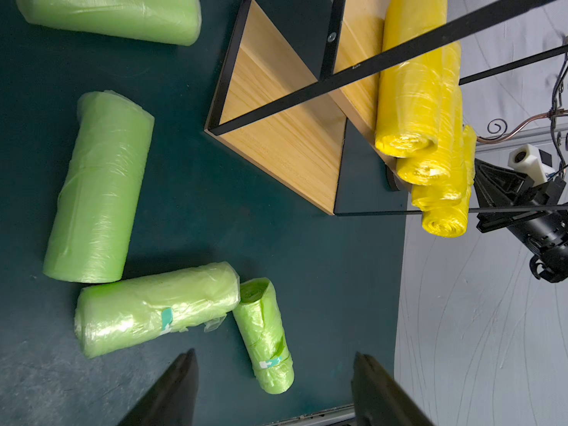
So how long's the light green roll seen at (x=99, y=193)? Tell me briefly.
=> Estimated 13.8 centimetres.
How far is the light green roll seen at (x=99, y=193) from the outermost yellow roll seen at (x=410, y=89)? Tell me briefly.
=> Roughly 25.8 centimetres.
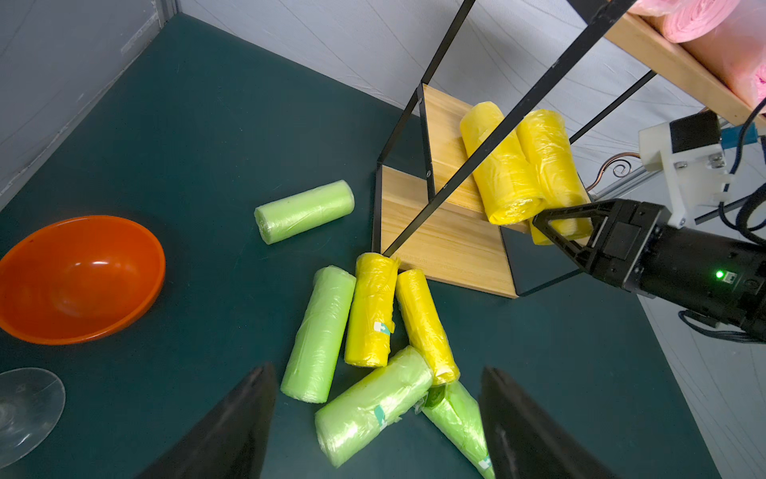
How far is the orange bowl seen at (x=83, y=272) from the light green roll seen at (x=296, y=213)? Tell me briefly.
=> Roughly 21.3 centimetres.
